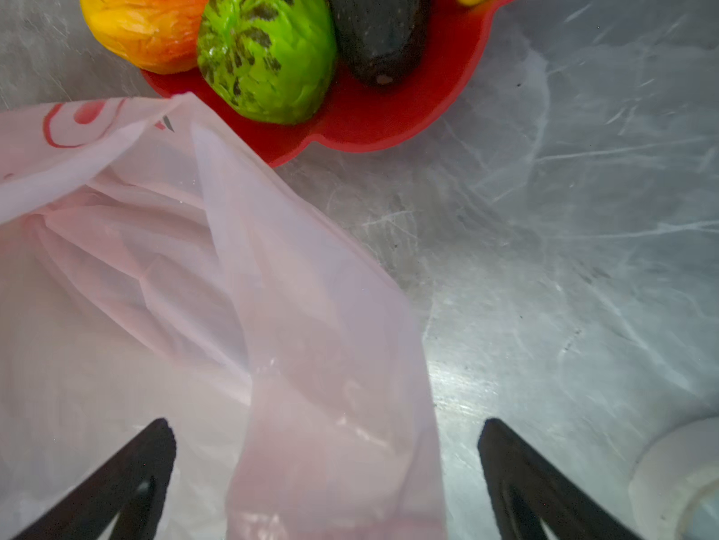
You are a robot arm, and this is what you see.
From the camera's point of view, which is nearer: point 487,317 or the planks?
Not in the image
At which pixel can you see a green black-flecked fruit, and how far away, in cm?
267,56, 13 centimeters
